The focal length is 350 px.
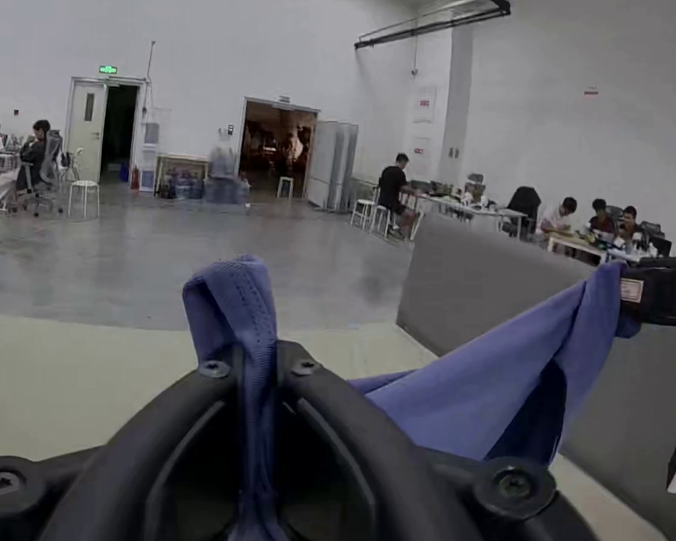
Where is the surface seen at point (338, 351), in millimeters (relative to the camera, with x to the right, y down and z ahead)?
(8, 292, 1240)

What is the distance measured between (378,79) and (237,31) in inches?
133.16

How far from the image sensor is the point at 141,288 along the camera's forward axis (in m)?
2.45

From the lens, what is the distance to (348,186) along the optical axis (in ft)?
22.00

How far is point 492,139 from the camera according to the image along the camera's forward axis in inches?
262.05

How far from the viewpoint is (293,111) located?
692.0 cm

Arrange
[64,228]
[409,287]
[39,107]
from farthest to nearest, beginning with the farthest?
[39,107], [64,228], [409,287]

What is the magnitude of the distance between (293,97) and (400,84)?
279.5 cm

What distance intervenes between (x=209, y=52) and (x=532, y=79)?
6.43 metres

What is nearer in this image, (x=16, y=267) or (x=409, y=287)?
(x=409, y=287)

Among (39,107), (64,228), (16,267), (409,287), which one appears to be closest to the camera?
(409,287)

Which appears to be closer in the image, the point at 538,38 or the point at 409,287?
the point at 409,287

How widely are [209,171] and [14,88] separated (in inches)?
167.77

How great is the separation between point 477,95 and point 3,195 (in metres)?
8.86

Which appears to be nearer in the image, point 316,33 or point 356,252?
point 356,252

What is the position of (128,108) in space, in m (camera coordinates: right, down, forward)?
(-3.907, -2.997, 5.153)

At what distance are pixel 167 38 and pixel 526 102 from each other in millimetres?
7150

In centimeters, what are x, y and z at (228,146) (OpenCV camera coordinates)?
(-207.4, -237.6, 611.1)

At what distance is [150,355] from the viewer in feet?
3.10

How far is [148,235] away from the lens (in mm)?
3520

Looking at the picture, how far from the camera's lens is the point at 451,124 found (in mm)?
7044

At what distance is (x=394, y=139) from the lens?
25.402 ft

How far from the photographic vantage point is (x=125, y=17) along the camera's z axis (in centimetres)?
421.5
